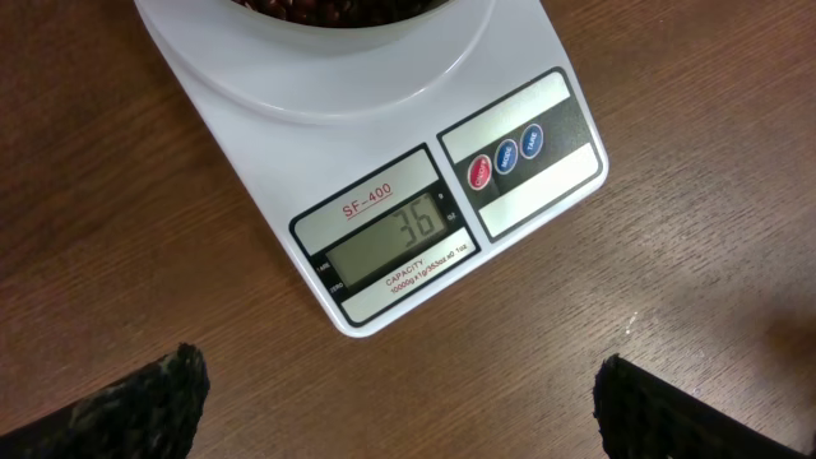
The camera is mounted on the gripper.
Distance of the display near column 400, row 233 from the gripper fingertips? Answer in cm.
roughly 9.1 centimetres
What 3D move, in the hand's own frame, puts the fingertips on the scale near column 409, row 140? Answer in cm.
Right 0.1 centimetres, up 2.9 centimetres, forward 10.4 centimetres.
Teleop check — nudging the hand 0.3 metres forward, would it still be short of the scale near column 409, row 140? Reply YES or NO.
NO.
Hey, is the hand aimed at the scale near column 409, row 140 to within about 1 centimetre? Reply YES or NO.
NO.
